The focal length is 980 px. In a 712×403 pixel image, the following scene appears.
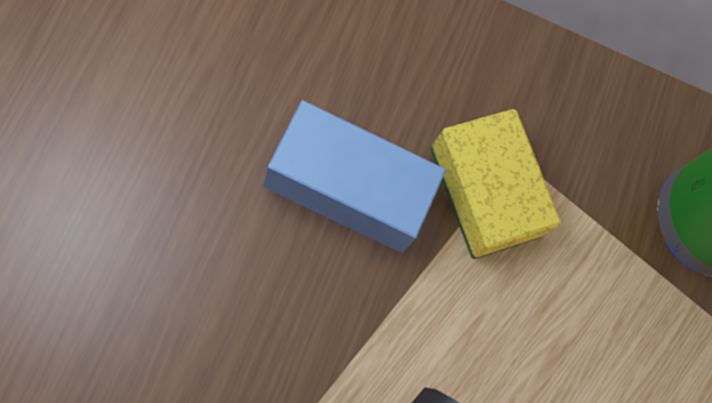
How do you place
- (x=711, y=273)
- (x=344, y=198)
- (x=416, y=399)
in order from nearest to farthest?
(x=416, y=399) → (x=344, y=198) → (x=711, y=273)

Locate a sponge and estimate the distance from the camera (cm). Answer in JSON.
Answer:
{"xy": [494, 184], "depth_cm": 66.2}

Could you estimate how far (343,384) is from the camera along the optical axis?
2.128 ft

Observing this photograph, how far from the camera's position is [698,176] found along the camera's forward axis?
0.660 metres

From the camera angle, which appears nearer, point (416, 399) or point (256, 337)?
point (416, 399)

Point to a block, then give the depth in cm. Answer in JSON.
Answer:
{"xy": [353, 177], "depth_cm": 64.0}

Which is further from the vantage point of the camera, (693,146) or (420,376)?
(693,146)

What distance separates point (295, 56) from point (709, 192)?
301mm

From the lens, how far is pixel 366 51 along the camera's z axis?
2.352 ft

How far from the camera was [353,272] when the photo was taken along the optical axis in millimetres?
670

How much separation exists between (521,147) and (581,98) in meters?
0.093

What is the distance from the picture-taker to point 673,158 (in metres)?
0.734

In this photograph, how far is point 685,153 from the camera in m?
0.737

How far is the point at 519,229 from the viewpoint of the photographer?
2.152ft

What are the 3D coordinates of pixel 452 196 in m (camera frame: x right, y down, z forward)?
(0.068, -0.003, 0.686)

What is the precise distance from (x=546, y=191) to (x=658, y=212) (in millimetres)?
103

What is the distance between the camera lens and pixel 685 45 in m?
1.229

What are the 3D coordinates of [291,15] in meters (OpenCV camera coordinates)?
(-0.047, -0.136, 0.715)

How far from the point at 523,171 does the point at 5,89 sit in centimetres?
35.7
